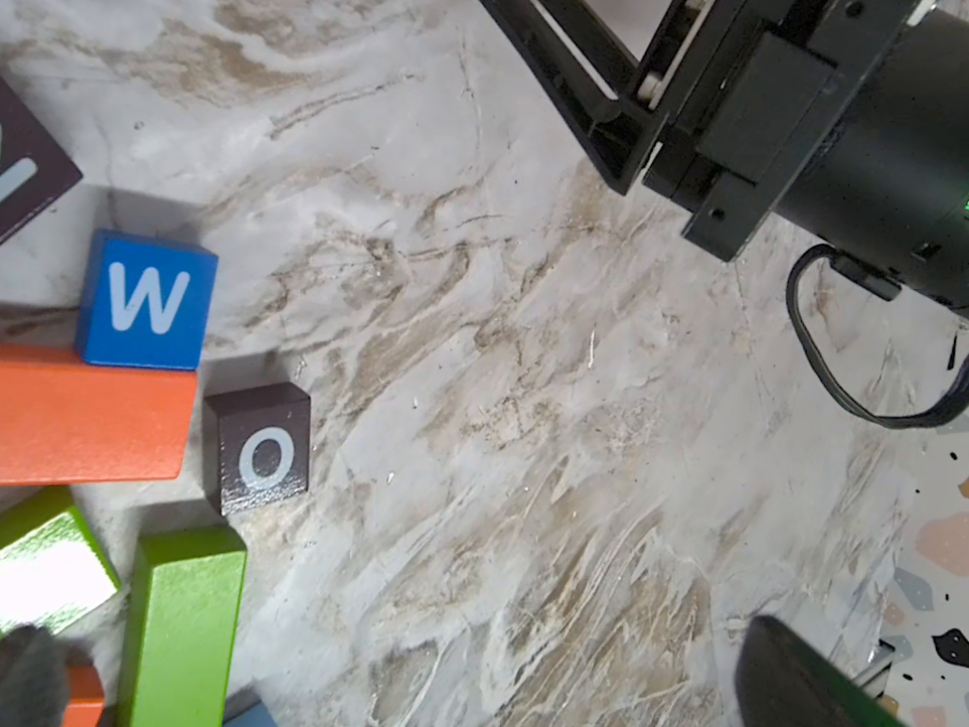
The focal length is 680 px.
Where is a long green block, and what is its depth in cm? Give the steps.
Pixel: (186, 578)
Opposite edges: (125, 638), (231, 653)
Size in pixels = sqrt((231 - 125)**2 + (653 - 638)**2) = 107 px
Real size ~ 3.1 cm
Depth = focal length * real size / size in pixels = 680 * 3.1 / 107 = 19.7 cm
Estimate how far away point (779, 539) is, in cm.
45.5
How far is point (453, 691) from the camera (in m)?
0.293
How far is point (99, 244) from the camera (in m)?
0.169
